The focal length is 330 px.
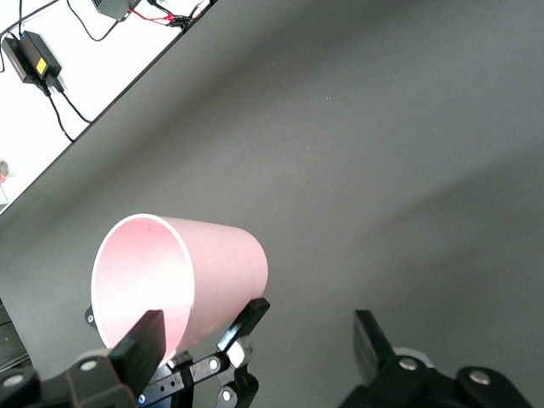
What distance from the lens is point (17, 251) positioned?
0.886 metres

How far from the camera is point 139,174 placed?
67.4cm

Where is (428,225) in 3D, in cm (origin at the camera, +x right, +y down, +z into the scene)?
(22.7, 3.1, 47.7)

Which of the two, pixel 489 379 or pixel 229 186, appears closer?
pixel 489 379

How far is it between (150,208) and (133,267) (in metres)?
0.500

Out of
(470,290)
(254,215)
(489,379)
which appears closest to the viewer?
(489,379)

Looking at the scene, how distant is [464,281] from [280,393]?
390 mm

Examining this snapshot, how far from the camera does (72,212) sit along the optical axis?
77.3 centimetres

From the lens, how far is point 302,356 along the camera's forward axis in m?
0.591

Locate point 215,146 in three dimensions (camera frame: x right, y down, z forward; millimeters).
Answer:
(-102, -103, 595)

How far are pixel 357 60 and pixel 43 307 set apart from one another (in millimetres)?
970

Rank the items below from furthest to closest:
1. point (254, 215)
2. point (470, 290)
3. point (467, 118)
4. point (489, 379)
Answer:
point (254, 215) → point (470, 290) → point (467, 118) → point (489, 379)

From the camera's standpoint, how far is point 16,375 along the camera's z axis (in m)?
0.101

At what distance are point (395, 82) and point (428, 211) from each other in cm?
19.0

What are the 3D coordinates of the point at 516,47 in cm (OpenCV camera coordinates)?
(30.3, -19.4, 40.6)

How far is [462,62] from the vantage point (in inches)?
16.90

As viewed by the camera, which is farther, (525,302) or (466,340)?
(466,340)

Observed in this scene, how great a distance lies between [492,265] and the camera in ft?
1.484

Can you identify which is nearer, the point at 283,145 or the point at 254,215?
the point at 283,145

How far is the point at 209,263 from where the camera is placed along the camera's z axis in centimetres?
16.9

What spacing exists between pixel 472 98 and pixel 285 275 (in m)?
0.388

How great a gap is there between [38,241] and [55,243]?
67mm

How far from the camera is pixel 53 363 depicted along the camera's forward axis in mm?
903
